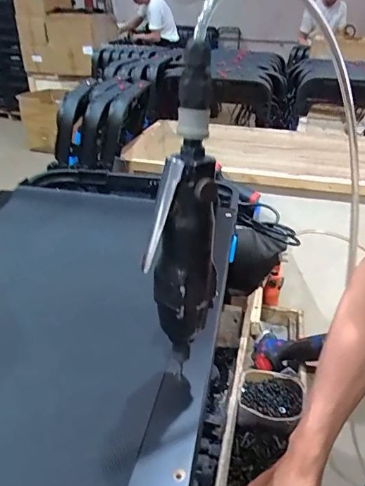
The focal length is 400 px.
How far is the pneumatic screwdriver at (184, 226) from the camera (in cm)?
33.2
